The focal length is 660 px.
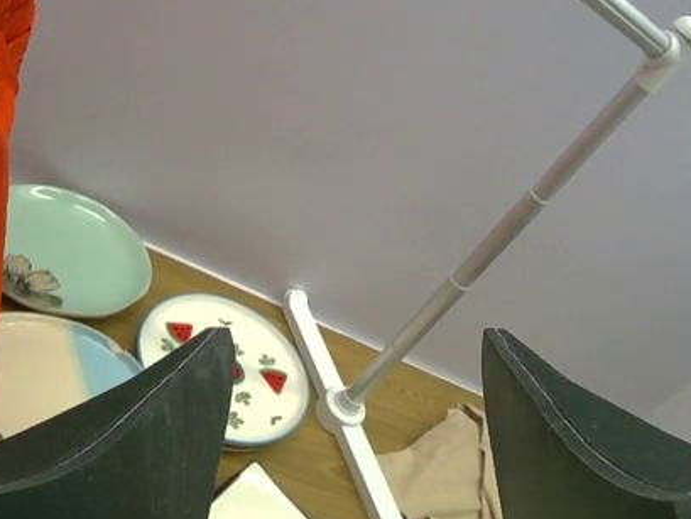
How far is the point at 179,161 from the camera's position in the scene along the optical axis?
2.613 feet

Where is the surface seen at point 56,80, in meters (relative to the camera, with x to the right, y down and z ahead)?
(-0.312, -0.194, 0.732)

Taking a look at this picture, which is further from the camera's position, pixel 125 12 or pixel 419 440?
pixel 419 440

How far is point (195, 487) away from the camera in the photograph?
4.77 inches

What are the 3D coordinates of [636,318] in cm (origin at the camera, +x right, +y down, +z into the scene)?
(44.2, 9.0, 97.8)

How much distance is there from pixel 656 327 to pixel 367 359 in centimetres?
45.0

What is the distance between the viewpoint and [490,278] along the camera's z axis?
3.014 ft

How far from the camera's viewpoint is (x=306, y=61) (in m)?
0.73

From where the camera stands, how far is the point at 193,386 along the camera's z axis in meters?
0.12

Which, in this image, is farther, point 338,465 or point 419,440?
point 419,440

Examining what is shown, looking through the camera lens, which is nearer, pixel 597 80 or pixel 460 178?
pixel 597 80

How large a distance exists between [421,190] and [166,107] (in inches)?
12.49

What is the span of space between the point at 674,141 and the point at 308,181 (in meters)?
0.46

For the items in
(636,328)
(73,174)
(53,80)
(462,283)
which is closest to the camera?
(462,283)

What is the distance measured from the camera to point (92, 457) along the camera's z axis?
0.265ft

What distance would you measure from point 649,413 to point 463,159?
0.62 m

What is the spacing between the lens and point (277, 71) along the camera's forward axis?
0.73 metres

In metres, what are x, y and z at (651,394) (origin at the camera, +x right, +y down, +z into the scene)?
(0.516, 0.228, 1.081)

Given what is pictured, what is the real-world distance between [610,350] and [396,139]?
51.0cm

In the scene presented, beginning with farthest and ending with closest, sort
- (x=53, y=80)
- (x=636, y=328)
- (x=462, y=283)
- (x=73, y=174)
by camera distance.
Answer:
1. (x=636, y=328)
2. (x=73, y=174)
3. (x=53, y=80)
4. (x=462, y=283)

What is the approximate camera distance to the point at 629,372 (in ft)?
3.43

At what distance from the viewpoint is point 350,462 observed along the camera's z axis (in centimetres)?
76.9

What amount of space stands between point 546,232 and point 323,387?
0.36m
